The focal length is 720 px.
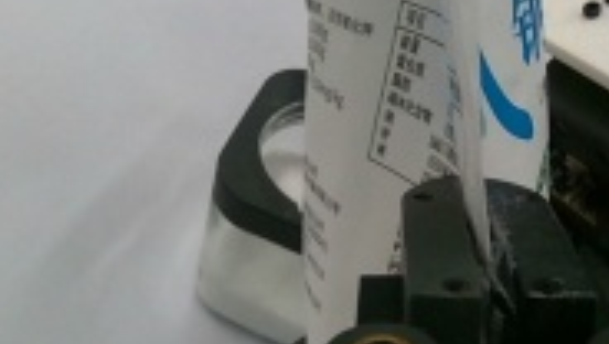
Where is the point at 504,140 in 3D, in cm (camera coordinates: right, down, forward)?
(3.1, -0.5, 10.8)

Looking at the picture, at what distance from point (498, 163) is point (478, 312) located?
37 millimetres

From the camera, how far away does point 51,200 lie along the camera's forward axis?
1.046ft

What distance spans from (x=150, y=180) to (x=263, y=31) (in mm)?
128

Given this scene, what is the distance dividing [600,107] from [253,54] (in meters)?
0.263

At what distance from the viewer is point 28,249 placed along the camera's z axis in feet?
0.986

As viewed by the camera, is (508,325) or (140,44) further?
(140,44)

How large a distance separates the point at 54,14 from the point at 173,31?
59 mm

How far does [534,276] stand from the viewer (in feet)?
0.258

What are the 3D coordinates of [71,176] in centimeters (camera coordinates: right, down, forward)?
(-10.0, 0.3, 32.9)

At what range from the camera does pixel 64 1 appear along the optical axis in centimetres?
40.2

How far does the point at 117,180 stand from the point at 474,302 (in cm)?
27.5

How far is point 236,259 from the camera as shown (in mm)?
266

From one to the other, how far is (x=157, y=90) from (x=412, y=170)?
267 millimetres

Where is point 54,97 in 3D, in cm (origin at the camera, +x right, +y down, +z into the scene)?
(-11.5, -3.4, 35.7)

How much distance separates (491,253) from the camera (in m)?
0.090

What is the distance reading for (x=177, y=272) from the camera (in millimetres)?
308

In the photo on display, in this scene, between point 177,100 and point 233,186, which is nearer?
point 233,186

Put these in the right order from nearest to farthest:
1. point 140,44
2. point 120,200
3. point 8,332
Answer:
point 8,332 → point 120,200 → point 140,44

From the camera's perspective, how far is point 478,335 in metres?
0.077

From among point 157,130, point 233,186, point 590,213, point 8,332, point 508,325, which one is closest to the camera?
point 508,325

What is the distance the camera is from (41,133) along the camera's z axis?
340 mm
